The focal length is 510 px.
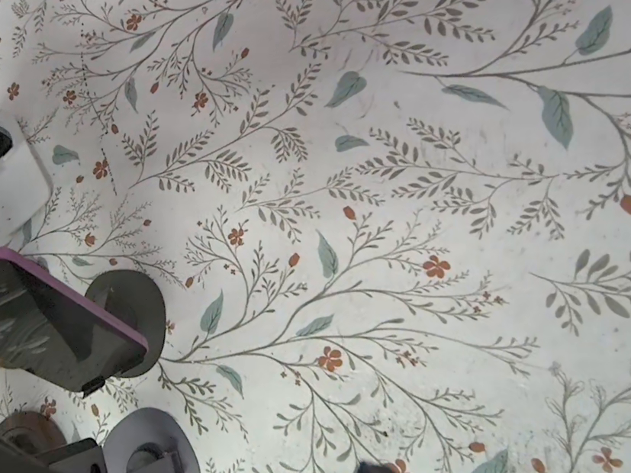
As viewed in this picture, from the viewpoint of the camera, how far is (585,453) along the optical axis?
352mm

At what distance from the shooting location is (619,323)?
14.07 inches

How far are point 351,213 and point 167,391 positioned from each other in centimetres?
19.0

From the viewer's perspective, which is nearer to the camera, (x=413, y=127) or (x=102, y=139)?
(x=413, y=127)

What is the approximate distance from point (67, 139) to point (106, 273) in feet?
0.43

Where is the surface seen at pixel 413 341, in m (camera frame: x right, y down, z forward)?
(0.058, 0.063, 0.372)

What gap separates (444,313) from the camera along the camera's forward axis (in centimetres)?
37.1

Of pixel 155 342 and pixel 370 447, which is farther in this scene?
pixel 155 342

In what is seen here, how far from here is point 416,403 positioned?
1.204 ft

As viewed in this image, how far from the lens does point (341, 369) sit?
376mm

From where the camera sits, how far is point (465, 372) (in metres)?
0.36

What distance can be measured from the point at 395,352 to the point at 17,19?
0.46 meters

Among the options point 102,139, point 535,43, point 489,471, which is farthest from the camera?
point 102,139

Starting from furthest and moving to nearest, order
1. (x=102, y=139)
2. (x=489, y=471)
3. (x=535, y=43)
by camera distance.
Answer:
1. (x=102, y=139)
2. (x=535, y=43)
3. (x=489, y=471)

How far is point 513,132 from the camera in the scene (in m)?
0.38

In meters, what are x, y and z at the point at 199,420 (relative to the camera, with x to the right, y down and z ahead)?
(-0.089, 0.130, 0.387)

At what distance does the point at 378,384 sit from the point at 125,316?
0.638 feet

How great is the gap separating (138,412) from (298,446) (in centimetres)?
12.6

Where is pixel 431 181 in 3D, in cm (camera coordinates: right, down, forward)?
(7.2, -3.6, 38.2)

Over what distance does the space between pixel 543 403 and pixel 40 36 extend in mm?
498

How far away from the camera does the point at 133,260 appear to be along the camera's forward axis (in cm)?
41.1

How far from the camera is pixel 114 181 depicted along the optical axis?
422mm
